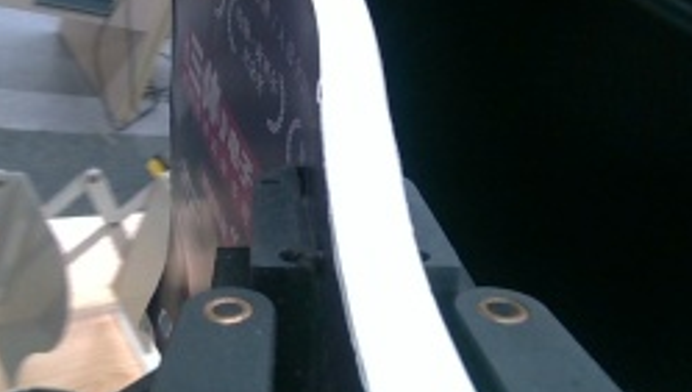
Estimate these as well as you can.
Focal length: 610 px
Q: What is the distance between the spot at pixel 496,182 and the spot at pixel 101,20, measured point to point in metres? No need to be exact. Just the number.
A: 1.1
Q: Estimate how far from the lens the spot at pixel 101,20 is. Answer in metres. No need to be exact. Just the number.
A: 1.6
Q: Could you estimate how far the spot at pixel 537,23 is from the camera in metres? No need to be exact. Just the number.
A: 1.4
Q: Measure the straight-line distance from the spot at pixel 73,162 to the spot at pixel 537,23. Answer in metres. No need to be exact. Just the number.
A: 1.2
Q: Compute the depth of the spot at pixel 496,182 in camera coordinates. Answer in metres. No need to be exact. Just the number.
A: 1.4
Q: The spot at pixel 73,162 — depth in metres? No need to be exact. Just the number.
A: 1.6
